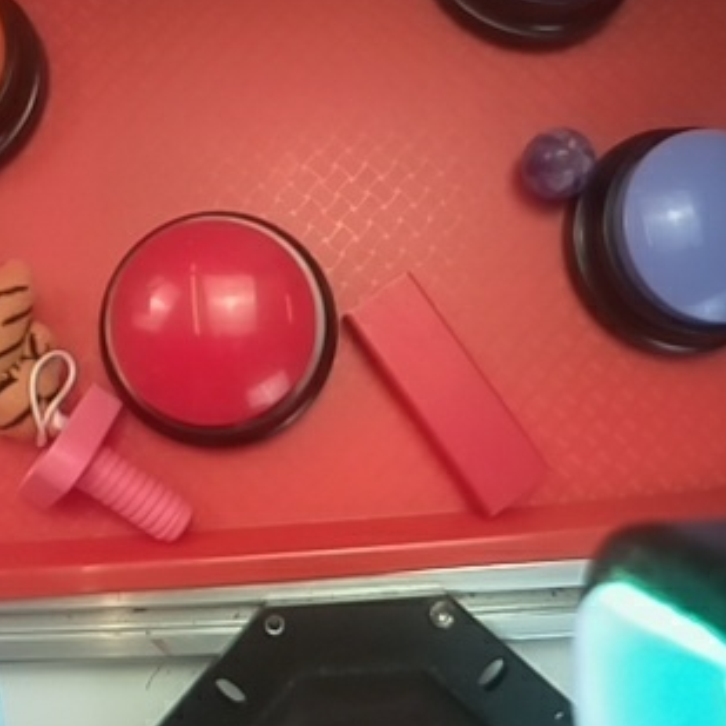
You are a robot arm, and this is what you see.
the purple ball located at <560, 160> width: 1.0 inches
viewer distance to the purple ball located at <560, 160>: 10.7 inches
